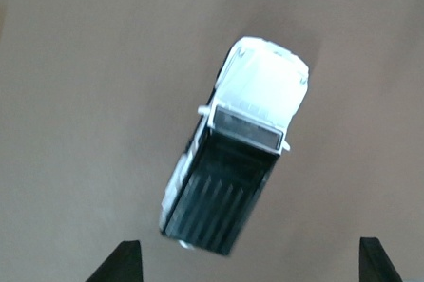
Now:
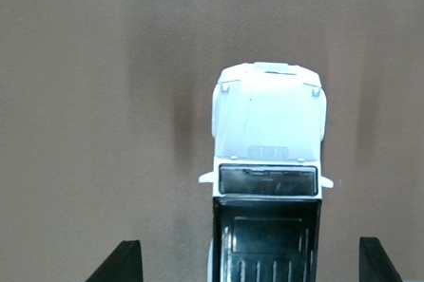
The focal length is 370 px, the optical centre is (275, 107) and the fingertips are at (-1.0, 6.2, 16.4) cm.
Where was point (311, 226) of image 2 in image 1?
[265, 169]
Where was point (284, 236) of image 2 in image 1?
[245, 169]
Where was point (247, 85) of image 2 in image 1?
[257, 57]
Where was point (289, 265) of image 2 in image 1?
[240, 190]
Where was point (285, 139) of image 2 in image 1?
[269, 105]
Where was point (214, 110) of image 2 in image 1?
[226, 65]
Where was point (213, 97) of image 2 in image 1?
[229, 55]
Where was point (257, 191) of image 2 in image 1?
[237, 133]
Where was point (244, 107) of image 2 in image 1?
[249, 73]
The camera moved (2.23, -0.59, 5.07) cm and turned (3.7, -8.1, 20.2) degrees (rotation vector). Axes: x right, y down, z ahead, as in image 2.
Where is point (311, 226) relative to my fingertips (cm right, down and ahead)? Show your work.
Match in image 1: (265, 169)
Lens distortion: small
Without the rotation = (265, 169) rotated by (-3.7, 8.1, -20.2) degrees = (344, 185)
Shift in y = 185 − 226 = -41 px
Pixels from centre = 185 − 107 = 78 px
Depth = (focal length × move down − pixels from centre × move ahead) / shift = (370 × (-0.59) − 78 × 5.07) / (-41) = (-218.3 − 395.46) / (-41) = -613.76 / (-41) = 15.0 cm
Right of the camera = (x − centre x) × depth / focal length = (311 − 275) × 15.0 / 370 = 1.5 cm
Down from the camera = (y − centre y) × depth / focal length = (226 − 107) × 15.0 / 370 = 4.8 cm
Offset = (right, down, depth) − fingertips = (1.5, 4.8, 15.0) − (-1.0, 6.2, 16.4) = (2.5, -1.4, -1.4) cm
Between the fingers? maybe
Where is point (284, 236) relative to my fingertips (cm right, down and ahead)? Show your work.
Match in image 1: (245, 169)
Lens distortion: small
Without the rotation = (245, 169) rotated by (-3.7, 8.1, -20.2) degrees = (324, 191)
Shift in y = 191 − 236 = -45 px
Pixels from centre = 191 − 107 = 84 px
Depth = (focal length × move down − pixels from centre × move ahead) / shift = (370 × (-0.59) − 84 × 5.07) / (-45) = (-218.3 − 425.88) / (-45) = -644.18 / (-45) = 14.3 cm
Right of the camera = (x − centre x) × depth / focal length = (284 − 275) × 14.3 / 370 = 0.3 cm
Down from the camera = (y − centre y) × depth / focal length = (236 − 107) × 14.3 / 370 = 5.0 cm
Offset = (right, down, depth) − fingertips = (0.3, 5.0, 14.3) − (-1.0, 6.2, 16.4) = (1.3, -1.2, -2.1) cm
Between the fingers? maybe
